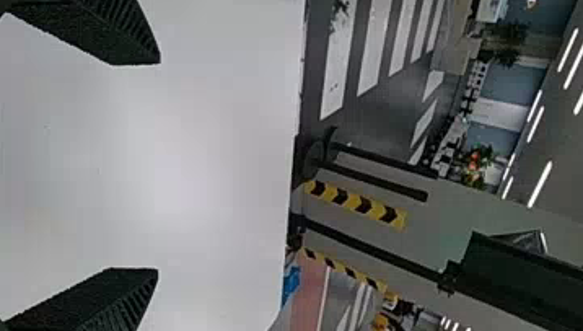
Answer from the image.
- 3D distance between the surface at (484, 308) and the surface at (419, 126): 17 feet
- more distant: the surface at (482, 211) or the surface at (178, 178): the surface at (482, 211)
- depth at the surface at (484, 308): 8 feet
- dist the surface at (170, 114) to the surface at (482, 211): 9 feet
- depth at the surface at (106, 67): 1 foot
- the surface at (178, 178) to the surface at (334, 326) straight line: 20 feet
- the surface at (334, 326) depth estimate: 19 feet
